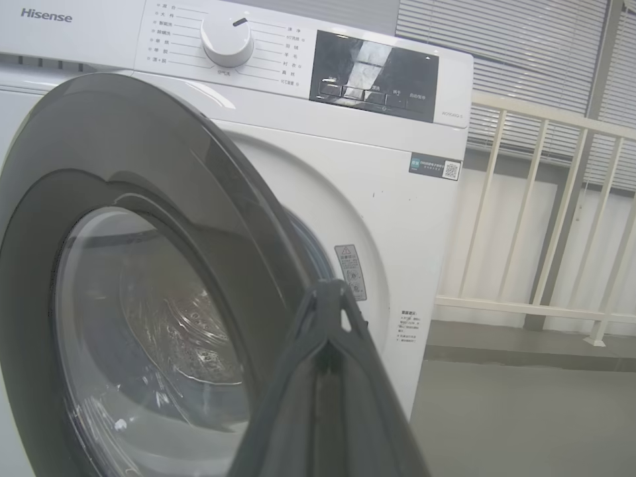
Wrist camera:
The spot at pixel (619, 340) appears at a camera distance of 1.37 meters.
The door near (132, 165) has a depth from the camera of 0.20 meters.
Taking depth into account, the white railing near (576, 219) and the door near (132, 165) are 1.58 meters apart.
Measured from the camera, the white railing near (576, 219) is 1.27 meters away.
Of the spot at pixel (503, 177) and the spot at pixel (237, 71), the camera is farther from the spot at pixel (503, 177).
